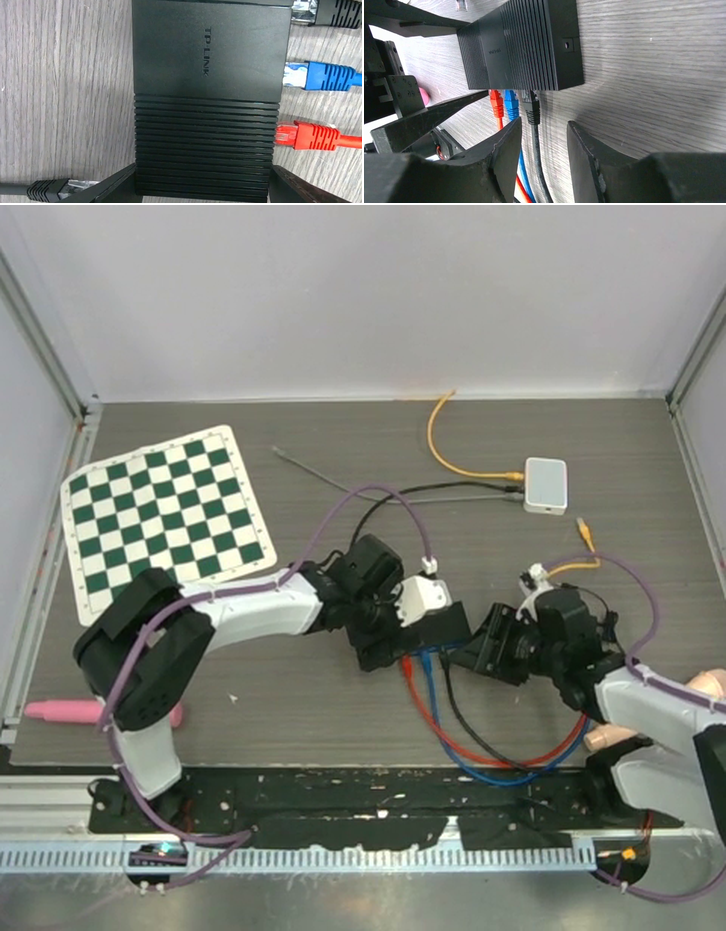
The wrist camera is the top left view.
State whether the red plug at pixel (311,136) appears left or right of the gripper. Right.
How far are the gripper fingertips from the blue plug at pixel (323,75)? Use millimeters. Approximately 78 mm.
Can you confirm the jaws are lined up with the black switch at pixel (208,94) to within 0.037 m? No.
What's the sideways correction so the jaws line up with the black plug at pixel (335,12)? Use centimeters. Right by 5.7 cm.
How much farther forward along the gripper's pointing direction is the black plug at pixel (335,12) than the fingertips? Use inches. Approximately 1.2 in.
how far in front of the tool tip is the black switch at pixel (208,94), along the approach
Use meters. Approximately 0.005 m.
